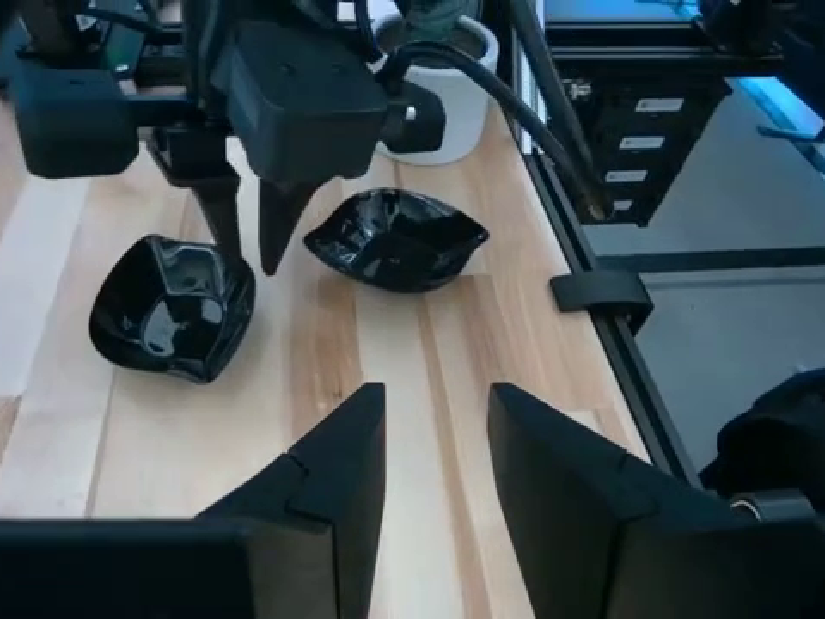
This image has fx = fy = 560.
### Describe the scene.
A wooden work surface holds two glossy black dishes and a white pot. Another black robot gripper reaches in from the top left, while the camera's own gripper jaws show at the bottom. Beyond the table's edge there is a grey floor and some dark equipment.

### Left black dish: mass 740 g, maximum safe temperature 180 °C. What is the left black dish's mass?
740 g

### What forward distance along the approach axis separates the fingertips from the wavy plate seen at 396,243? No need to be exact.
around 24 cm

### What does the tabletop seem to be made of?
The tabletop seems to be made of wood.

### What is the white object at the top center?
A white pot

